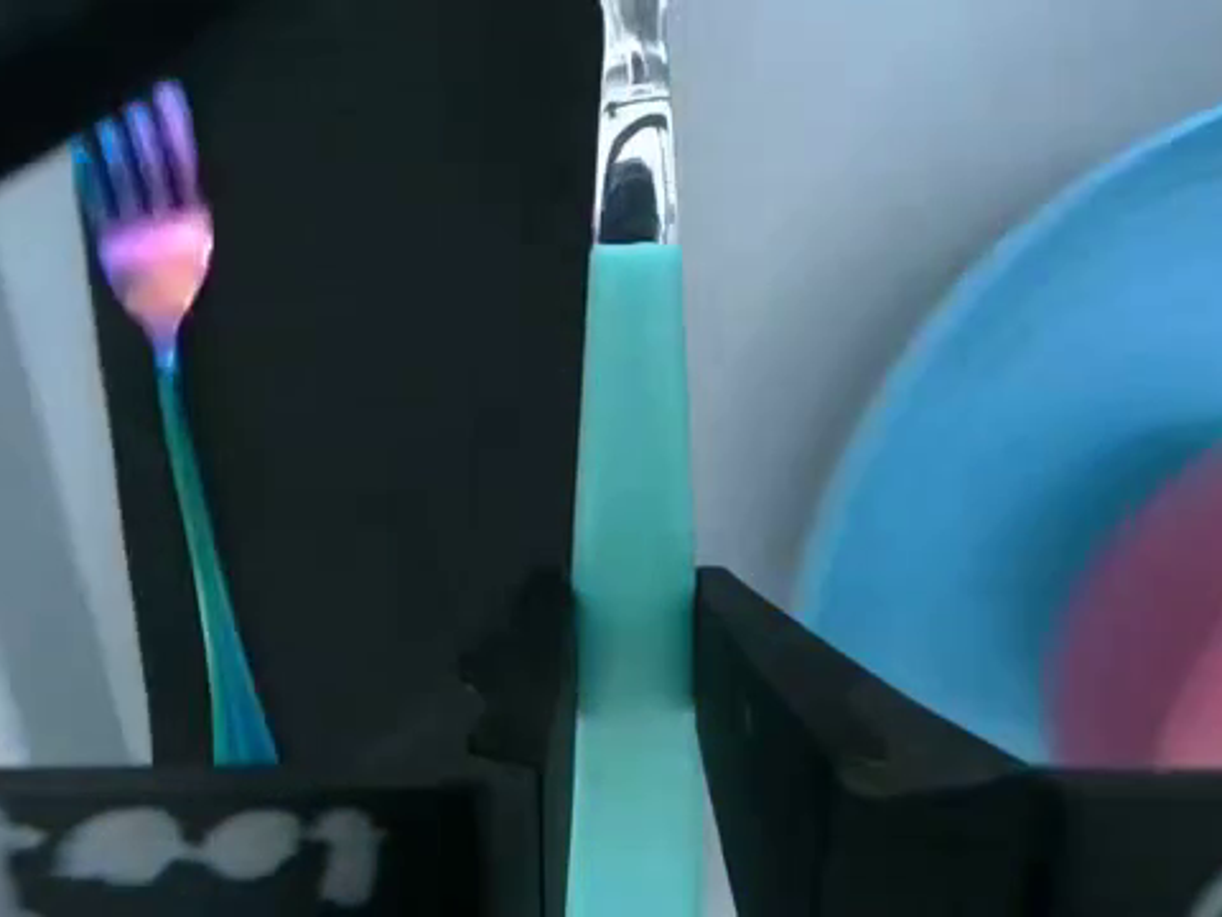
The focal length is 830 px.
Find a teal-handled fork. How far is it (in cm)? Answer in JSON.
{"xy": [148, 220], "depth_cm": 18.8}
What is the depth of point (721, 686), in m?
0.085
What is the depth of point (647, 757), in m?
0.097
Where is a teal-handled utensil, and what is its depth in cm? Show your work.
Position in the image: (637, 798)
Edges: (579, 458), (688, 458)
Apparent size = 688 - 579 = 109 px
True size ~ 1.3 cm
Depth = focal length * true size / apparent size = 830 * 1.3 / 109 = 9.9 cm
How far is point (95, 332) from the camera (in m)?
0.194
